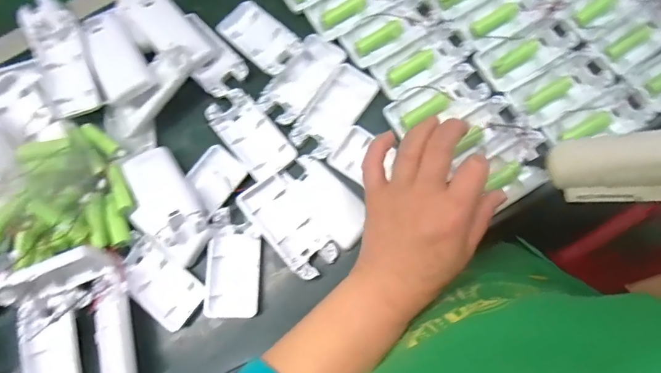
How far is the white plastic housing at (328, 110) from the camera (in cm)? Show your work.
Edge pixels: (356, 68), (298, 146)
Real size ~ 9.4 cm
Size in the image = sqrt((356 - 298)**2 + (146 - 68)**2) = 97 px
Focal length ~ 410 px
Distance from the camera = focal length * real size / size in the image = 410 * 9.4 / 97 = 39.7 cm
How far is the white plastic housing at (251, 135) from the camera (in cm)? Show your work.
Edge pixels: (223, 92), (286, 166)
Real size ~ 9.4 cm
Size in the image = sqrt((286 - 223)**2 + (166 - 92)**2) = 97 px
Distance from the camera = focal length * real size / size in the image = 410 * 9.4 / 97 = 39.7 cm
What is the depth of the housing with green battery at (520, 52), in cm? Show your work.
Edge pixels: (483, 76), (572, 30)
Real size ~ 9.9 cm
Size in the image = sqrt((572 - 483)**2 + (76 - 30)**2) = 100 px
Distance from the camera = focal length * real size / size in the image = 410 * 9.9 / 100 = 40.6 cm
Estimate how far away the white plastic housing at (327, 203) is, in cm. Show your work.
Edge pixels: (303, 155), (357, 242)
Real size ~ 9.4 cm
Size in the image = sqrt((357 - 303)**2 + (242 - 155)**2) = 102 px
Distance from the camera = focal length * real size / size in the image = 410 * 9.4 / 102 = 37.8 cm
